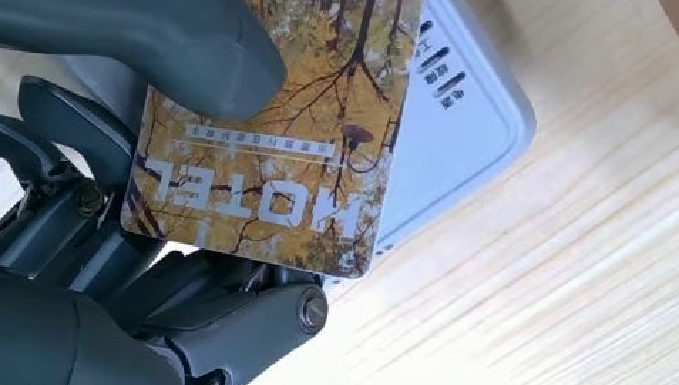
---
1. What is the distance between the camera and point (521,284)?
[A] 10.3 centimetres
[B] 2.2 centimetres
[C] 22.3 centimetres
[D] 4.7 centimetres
C
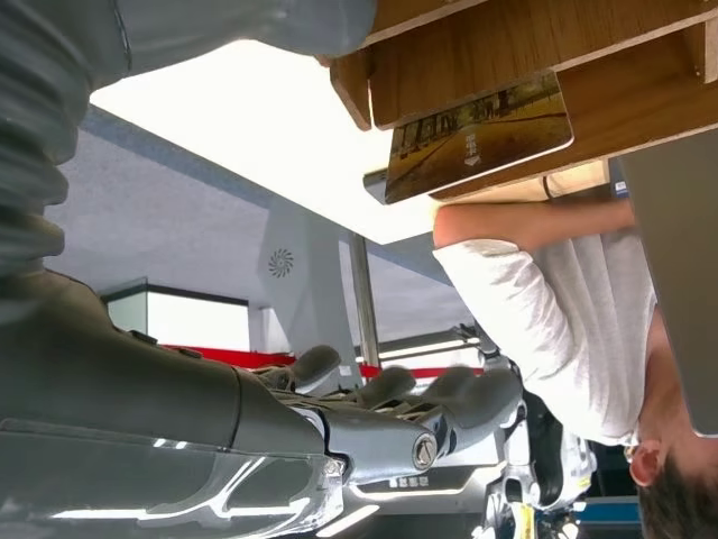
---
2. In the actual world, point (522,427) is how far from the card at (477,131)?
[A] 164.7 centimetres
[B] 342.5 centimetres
A
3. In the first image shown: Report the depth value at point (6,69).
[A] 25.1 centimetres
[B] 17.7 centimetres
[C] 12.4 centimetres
B
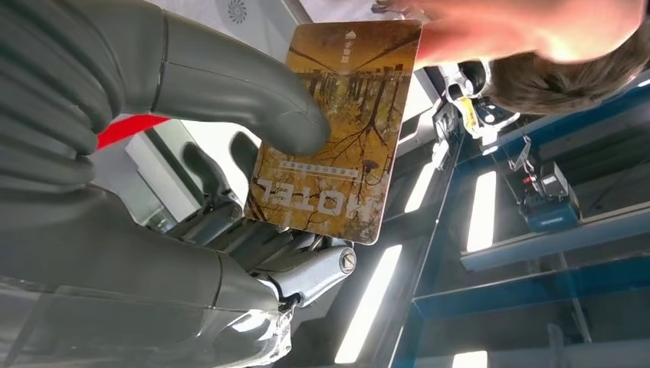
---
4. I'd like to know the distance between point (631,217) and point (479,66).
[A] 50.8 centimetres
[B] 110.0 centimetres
B
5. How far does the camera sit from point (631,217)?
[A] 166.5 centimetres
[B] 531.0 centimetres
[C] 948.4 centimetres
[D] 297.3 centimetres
A
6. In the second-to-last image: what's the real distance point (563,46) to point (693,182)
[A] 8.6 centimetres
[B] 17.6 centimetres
B
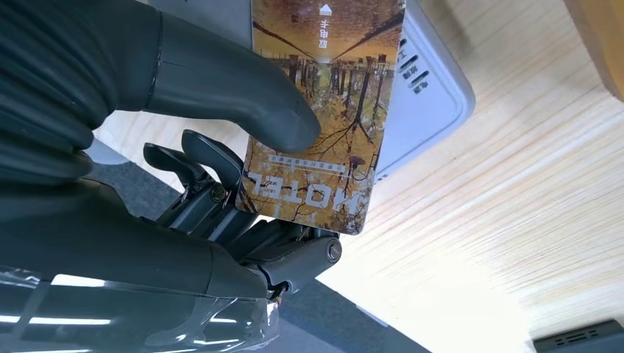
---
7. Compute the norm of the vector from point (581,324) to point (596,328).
1.1 centimetres
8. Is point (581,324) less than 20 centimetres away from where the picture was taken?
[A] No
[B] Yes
A
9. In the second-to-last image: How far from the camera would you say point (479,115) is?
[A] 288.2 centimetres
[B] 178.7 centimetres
B
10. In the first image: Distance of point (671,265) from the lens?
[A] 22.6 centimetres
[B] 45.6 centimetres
A
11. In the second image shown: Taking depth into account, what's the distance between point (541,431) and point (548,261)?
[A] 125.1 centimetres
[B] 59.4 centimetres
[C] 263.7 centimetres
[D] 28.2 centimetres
A
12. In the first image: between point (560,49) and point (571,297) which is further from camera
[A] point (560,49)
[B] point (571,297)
B
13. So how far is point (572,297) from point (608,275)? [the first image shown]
1.4 centimetres
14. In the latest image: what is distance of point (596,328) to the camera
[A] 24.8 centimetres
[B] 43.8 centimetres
A
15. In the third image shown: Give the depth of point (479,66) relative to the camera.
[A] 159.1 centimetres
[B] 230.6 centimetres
A
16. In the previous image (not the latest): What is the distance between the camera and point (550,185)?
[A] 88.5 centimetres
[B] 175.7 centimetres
B
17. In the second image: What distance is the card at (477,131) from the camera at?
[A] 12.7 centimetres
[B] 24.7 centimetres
A
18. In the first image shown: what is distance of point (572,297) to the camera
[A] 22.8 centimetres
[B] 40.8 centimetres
A
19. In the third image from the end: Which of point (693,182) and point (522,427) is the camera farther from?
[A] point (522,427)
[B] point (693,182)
A
